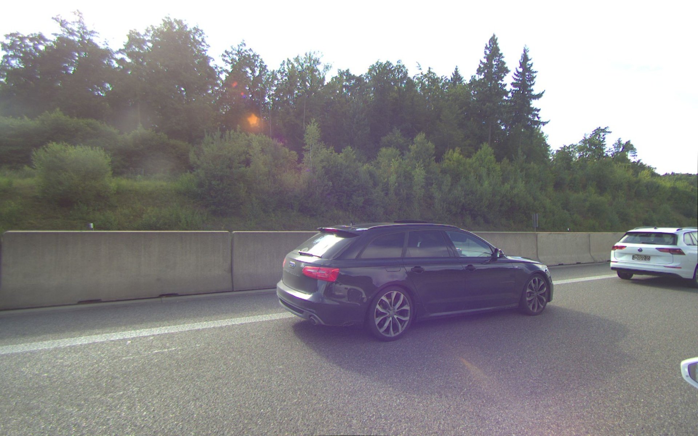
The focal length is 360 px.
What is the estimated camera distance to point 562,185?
66401 mm

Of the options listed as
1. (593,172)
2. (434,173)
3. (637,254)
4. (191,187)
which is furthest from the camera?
(593,172)

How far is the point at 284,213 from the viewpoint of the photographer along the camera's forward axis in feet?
102

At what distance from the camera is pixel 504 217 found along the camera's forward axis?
153ft

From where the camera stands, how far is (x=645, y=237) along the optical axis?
909 cm

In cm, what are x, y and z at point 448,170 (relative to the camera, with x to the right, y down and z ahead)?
(1281, -633, 4729)

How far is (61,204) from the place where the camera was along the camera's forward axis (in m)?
23.9

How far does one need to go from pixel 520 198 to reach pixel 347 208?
2533 centimetres

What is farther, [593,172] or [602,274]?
[593,172]

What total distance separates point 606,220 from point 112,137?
68822 millimetres

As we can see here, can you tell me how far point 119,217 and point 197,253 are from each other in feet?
69.0

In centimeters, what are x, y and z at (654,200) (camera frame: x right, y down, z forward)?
(6602, -415, 7812)

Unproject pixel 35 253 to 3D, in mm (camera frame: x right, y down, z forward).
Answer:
(-5082, 507, 5761)

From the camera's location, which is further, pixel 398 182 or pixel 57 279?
pixel 398 182

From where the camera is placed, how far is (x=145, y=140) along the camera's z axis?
1347 inches

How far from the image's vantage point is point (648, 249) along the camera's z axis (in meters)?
8.97

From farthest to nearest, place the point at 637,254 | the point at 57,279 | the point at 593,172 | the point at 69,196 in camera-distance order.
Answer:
the point at 593,172, the point at 69,196, the point at 637,254, the point at 57,279

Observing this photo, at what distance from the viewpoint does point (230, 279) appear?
726cm

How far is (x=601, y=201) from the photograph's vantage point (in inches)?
2304

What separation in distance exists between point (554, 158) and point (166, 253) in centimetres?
7318

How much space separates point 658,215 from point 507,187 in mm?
49041

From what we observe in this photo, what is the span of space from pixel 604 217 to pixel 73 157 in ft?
227

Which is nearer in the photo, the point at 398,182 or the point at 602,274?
the point at 602,274
